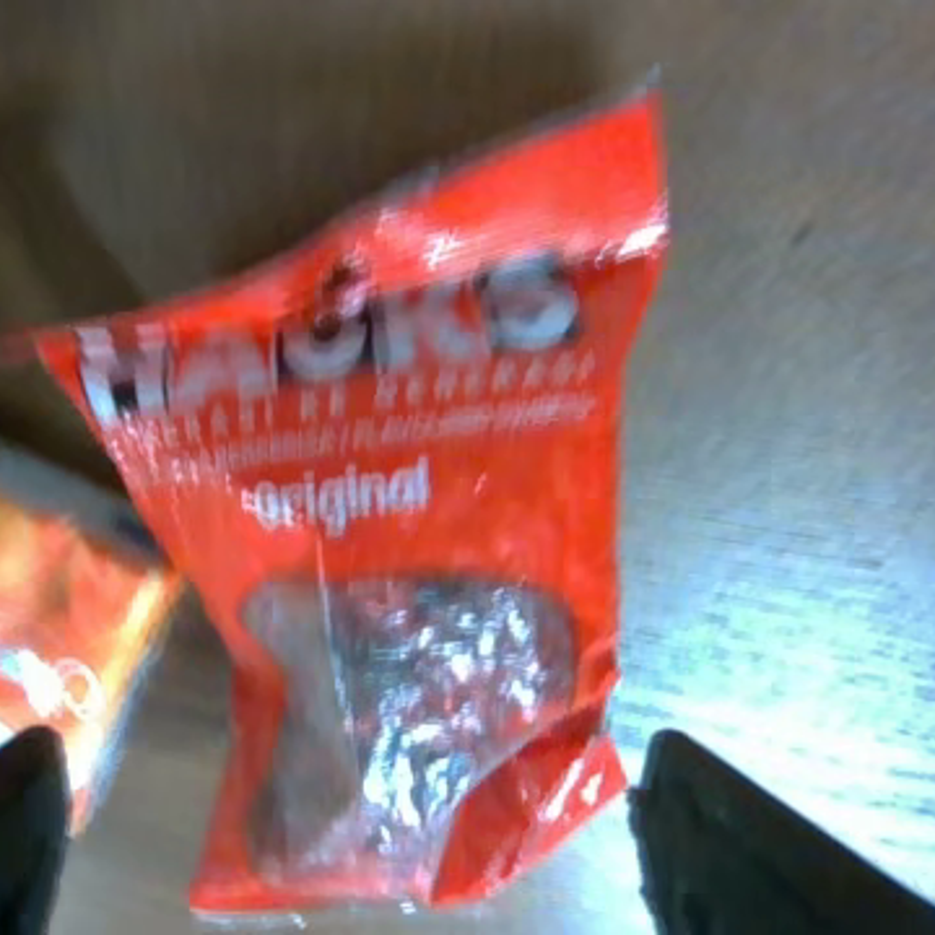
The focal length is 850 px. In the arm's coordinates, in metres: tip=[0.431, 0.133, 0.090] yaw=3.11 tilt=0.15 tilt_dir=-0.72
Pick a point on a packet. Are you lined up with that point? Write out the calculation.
Packet: at (351, 411)
Spot straight below the gripper: (387, 565)
Error right in the image ≈ -0.007 m
Error up in the image ≈ 0.027 m
Image right, in the arm's axes = (cos(yaw), sin(yaw)) = (cos(3.11), sin(3.11)) = (-1.000, 0.032)
Image up, in the arm's axes = (-sin(yaw), cos(yaw)) = (-0.032, -1.000)
Move = error right × image right + error up × image up = -0.007 × (-1.000, 0.032) + 0.027 × (-0.032, -1.000) = (0.006, -0.027) m
Goal = tip + move = (0.431, 0.133) + (0.006, -0.027) = (0.437, 0.106) m
Length of the move = √(0.006² + (-0.027)²) = 0.028 m
Lined up (within 0.02 m)? 0.028 ≥ 0.02, so no
